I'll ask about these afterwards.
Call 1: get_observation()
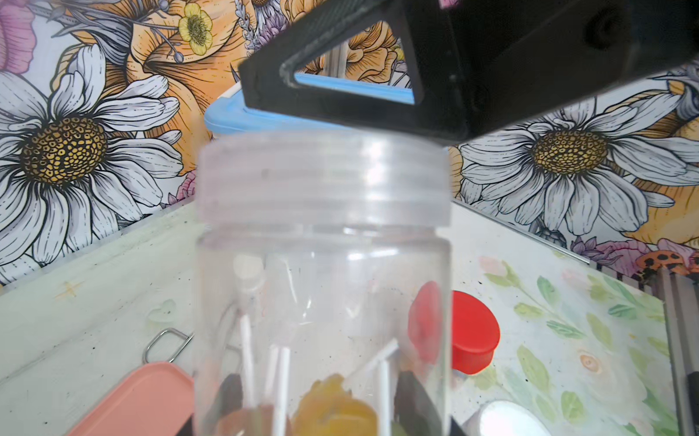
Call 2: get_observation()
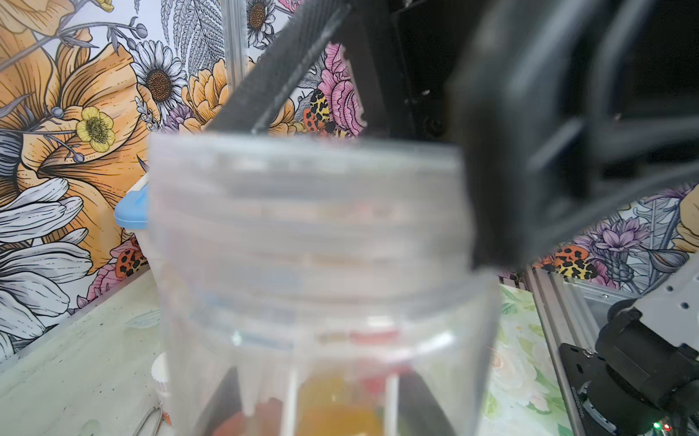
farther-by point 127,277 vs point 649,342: 210 millimeters
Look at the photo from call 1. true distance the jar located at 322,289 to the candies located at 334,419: 22 millimeters
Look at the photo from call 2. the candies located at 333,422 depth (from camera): 58 millimeters
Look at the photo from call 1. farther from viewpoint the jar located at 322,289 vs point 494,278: Point 494,278
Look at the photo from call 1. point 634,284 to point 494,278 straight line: 260 millimeters
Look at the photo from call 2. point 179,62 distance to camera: 574 millimeters
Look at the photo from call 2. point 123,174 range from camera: 507 millimeters
